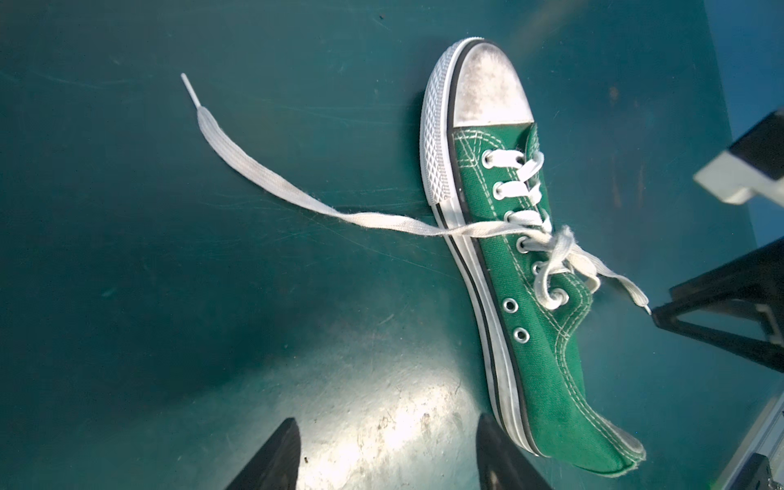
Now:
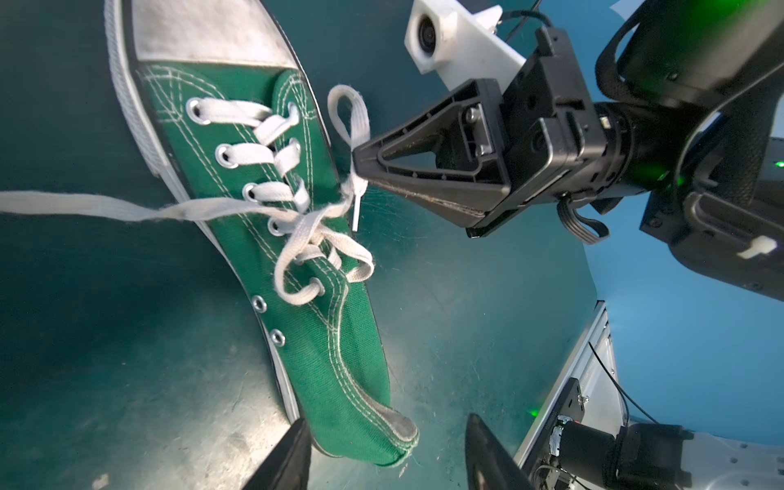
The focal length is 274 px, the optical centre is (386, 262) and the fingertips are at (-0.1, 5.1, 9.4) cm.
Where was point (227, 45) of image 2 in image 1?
[505, 111]
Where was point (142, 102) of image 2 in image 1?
[449, 154]
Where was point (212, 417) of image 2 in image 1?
[443, 394]
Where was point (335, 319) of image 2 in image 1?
[573, 326]
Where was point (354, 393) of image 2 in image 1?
[579, 396]
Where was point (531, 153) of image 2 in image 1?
out of view
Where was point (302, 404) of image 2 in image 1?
[530, 397]
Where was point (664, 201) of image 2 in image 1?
out of view
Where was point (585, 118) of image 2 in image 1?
out of view
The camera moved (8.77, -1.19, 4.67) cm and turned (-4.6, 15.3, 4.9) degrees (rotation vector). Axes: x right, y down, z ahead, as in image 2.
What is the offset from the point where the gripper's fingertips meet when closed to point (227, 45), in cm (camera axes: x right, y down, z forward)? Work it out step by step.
Match in image 1: (505, 111)
Lens distortion: small
Without the rotation = (505, 111) rotated by (4.6, -15.3, -4.9) degrees = (415, 86)
Parallax in x = 415 - 227 = 188 px
Pixels from centre = 415 - 386 = 29 px
Depth = (focal length * move right - pixels from centre * move ahead) / parallax = (274 * 8.77 - 29 * 4.67) / 188 = (2402.98 - 135.43) / 188 = 2267.55 / 188 = 12.1 cm
Right of the camera: about -7.0 cm
Down from the camera: about -9.0 cm
From the fingertips = (right, down, depth) - fingertips = (-7.0, -9.0, 12.1) - (-0.1, 5.1, 9.4) = (-6.9, -14.1, 2.7) cm
Between the fingers? no
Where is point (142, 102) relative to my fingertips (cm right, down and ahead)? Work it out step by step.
Match in image 1: (449, 154)
Lens distortion: small
Without the rotation = (449, 154) rotated by (4.6, -15.3, -4.9) degrees = (365, 128)
Parallax in x = 365 - 142 = 223 px
Pixels from centre = 365 - 386 = -21 px
Depth = (focal length * move right - pixels from centre * move ahead) / parallax = (274 * 8.77 - (-21) * 4.67) / 223 = (2402.98 - (-98.07)) / 223 = 2501.05 / 223 = 11.2 cm
Right of the camera: about -9.9 cm
Down from the camera: about -6.2 cm
From the fingertips = (right, down, depth) - fingertips = (-9.9, -6.2, 11.2) - (-0.1, 5.1, 9.4) = (-9.8, -11.3, 1.8) cm
Between the fingers? no
